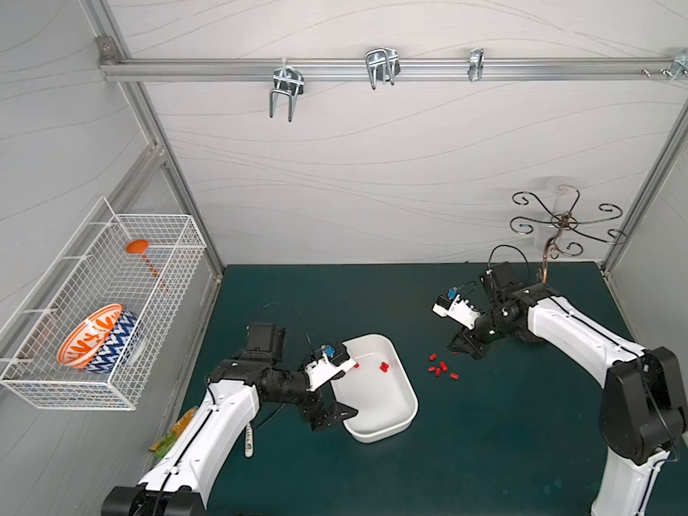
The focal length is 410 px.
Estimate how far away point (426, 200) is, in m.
1.12
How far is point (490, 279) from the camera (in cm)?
77.9
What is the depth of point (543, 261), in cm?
98.6
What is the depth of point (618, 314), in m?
1.14
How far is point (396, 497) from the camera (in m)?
0.83
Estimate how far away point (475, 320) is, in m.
0.83
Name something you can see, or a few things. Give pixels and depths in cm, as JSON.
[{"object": "copper wire jewelry stand", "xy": [565, 225], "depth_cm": 88.0}, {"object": "orange white patterned bowl", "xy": [98, 345], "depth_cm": 58.2}, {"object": "aluminium cross rail", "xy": [112, 68], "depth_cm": 77.9}, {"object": "white wire basket", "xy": [91, 334], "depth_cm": 66.3}, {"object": "orange ball on stick", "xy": [137, 247], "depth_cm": 79.9}, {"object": "blue white patterned bowl", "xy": [118, 348], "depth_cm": 59.6}]
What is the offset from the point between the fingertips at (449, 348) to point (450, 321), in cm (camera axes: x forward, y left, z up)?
-7.7, 0.7, 6.2
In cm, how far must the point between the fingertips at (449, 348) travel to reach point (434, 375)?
12.3
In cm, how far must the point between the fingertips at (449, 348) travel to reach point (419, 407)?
14.4
